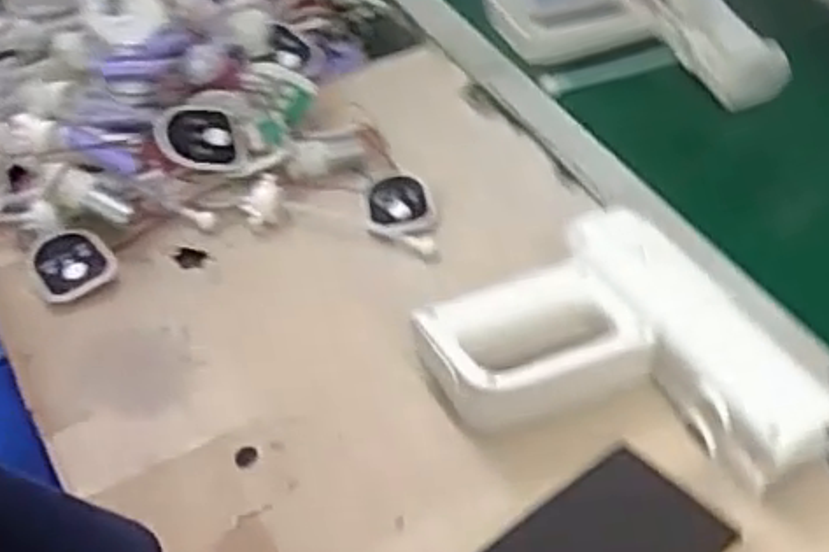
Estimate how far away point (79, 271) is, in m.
0.74
